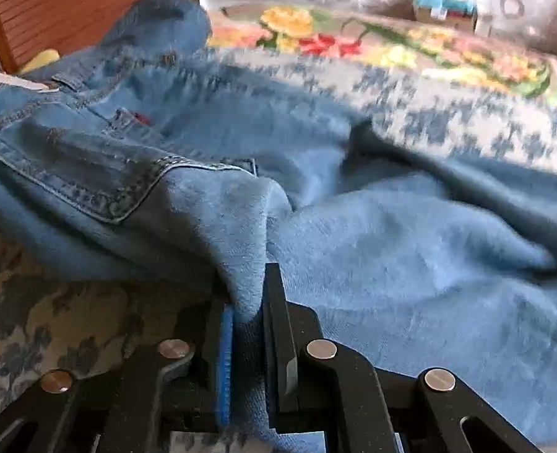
Measured from the camera, the farther of point <427, 351> and point <330, 354> is point <427, 351>.
Point <213, 309> lies at roughly 9 cm from the camera.
Looking through the camera, point <146, 354> is about 7 cm away.
